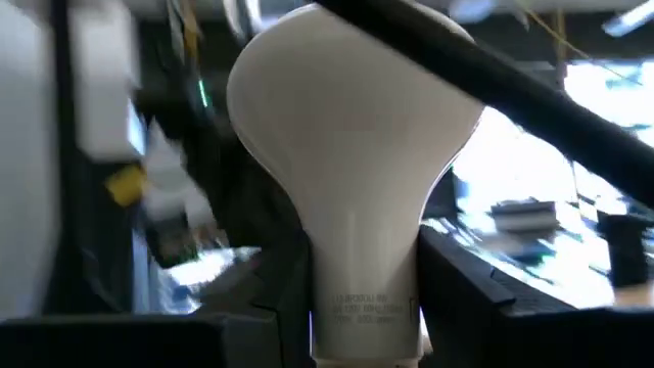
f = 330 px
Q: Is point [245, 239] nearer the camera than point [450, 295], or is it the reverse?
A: point [450, 295]
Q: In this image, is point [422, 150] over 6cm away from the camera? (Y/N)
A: Y
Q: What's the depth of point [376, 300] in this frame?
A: roughly 8.5cm
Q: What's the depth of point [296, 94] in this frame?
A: roughly 9.0cm
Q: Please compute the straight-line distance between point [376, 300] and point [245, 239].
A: roughly 20.7cm
